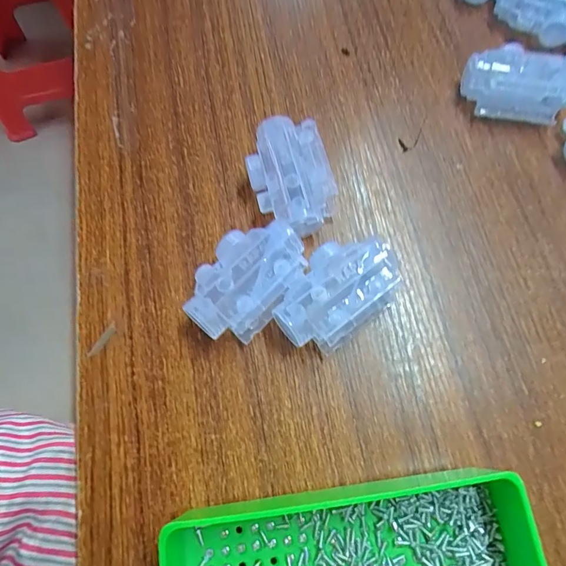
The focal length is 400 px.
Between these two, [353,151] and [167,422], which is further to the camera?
[353,151]

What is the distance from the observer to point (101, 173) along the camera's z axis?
0.253 meters

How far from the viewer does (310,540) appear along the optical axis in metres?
0.181

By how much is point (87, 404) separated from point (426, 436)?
177mm

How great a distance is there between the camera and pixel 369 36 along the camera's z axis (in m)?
0.285

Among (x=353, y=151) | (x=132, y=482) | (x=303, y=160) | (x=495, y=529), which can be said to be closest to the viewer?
(x=495, y=529)

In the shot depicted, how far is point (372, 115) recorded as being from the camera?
10.57 inches

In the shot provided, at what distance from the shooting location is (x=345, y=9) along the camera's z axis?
292mm

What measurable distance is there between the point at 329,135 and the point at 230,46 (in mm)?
98

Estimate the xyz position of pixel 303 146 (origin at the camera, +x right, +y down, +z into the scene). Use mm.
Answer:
(12, -78, 228)

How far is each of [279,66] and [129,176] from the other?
0.128 m

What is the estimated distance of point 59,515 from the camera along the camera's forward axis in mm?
263

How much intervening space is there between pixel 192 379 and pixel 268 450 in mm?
55

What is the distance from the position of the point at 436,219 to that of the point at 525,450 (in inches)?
5.26

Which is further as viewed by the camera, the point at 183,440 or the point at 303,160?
the point at 303,160

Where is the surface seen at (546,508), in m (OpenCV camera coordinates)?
(0.129, 0.110, 0.196)

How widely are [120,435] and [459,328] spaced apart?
7.48 inches

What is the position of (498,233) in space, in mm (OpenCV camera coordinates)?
(129, -30, 240)

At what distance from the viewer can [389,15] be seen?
294mm

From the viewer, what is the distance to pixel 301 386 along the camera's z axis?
0.703 feet

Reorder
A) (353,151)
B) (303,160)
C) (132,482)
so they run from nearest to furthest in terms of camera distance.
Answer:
(132,482) → (303,160) → (353,151)

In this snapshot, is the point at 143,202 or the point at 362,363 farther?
the point at 143,202

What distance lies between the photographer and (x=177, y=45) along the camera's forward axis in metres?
0.283
